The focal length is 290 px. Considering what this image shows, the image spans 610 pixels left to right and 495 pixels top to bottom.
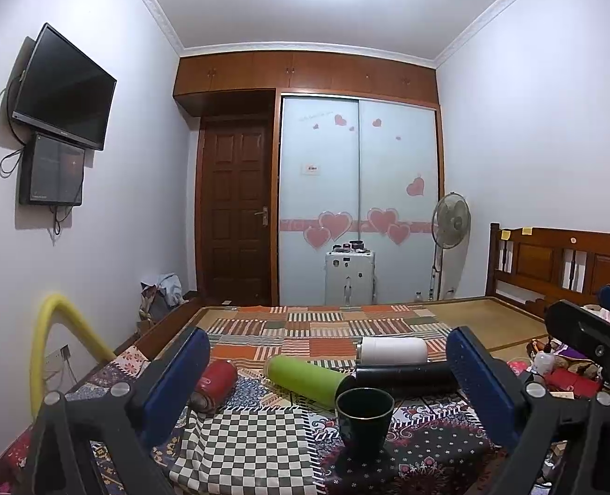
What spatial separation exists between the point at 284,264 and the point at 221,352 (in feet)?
4.72

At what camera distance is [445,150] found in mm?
2324

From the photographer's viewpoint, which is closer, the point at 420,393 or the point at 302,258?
the point at 420,393

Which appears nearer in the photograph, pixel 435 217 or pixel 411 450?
pixel 411 450

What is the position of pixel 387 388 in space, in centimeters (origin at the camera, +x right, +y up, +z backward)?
(13.6, -24.1, -42.8)

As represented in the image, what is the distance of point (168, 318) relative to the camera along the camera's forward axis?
1.07 meters

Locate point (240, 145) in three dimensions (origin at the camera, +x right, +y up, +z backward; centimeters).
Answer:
(-72.0, 110.9, -292.4)

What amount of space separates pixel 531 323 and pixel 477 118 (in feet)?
5.11

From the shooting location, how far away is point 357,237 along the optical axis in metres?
2.43

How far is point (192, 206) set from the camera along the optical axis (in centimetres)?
293.9

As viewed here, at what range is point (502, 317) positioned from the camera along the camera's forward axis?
1250 millimetres

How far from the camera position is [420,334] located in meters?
1.16

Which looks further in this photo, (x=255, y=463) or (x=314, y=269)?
(x=314, y=269)

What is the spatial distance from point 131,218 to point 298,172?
140.7 cm

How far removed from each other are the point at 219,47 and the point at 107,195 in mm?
1781

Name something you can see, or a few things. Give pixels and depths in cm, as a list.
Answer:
- dark green cup (364, 420): 27.4 cm

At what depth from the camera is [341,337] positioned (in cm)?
118.9

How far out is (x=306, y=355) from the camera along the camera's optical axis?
1.02m
